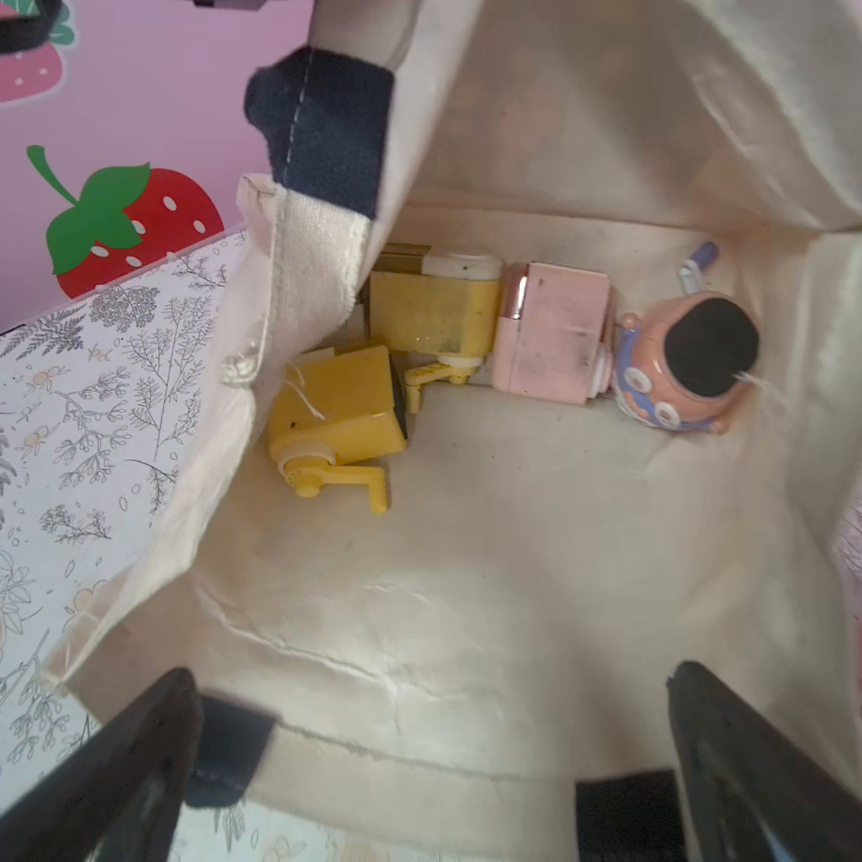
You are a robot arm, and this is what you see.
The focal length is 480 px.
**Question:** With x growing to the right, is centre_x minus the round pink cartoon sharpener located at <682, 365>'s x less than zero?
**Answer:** Yes.

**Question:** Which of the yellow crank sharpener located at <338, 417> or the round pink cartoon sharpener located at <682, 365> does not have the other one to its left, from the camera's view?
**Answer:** The yellow crank sharpener.

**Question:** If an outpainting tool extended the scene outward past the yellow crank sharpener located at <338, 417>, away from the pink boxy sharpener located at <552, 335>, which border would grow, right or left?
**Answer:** Left.

